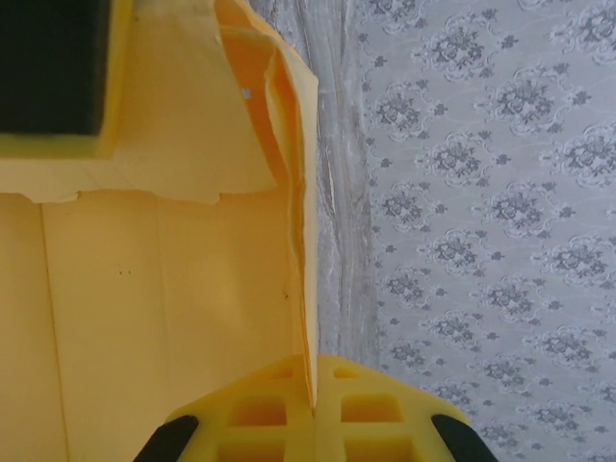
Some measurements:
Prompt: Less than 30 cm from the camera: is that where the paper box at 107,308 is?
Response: Yep

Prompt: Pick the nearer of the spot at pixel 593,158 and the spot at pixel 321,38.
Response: spot at pixel 321,38

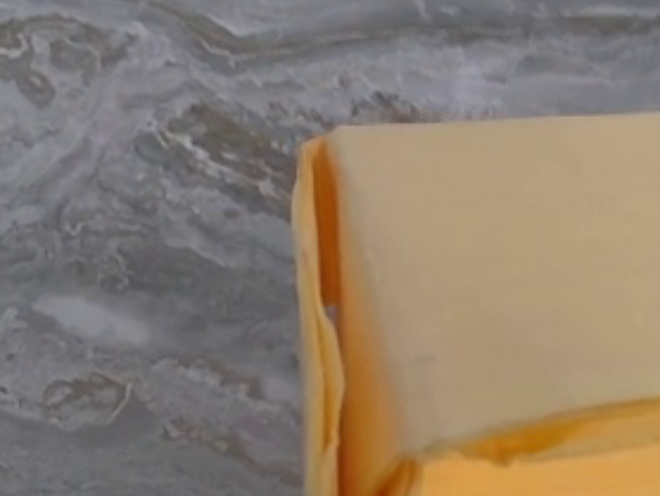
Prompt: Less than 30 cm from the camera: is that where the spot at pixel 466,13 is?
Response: Nope

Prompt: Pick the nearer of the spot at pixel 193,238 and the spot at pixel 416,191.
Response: spot at pixel 416,191

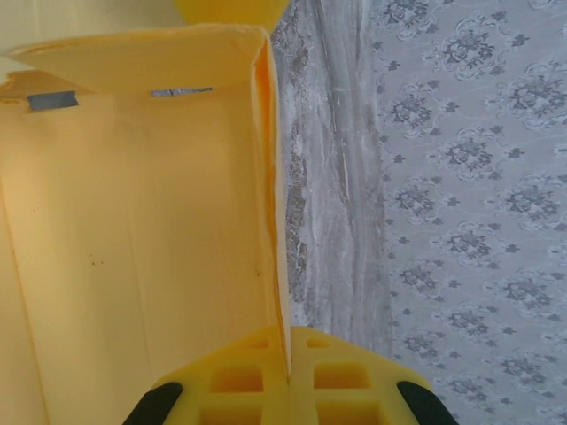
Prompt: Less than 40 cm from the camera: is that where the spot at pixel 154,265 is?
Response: Yep

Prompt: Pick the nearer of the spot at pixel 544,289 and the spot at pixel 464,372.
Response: spot at pixel 544,289

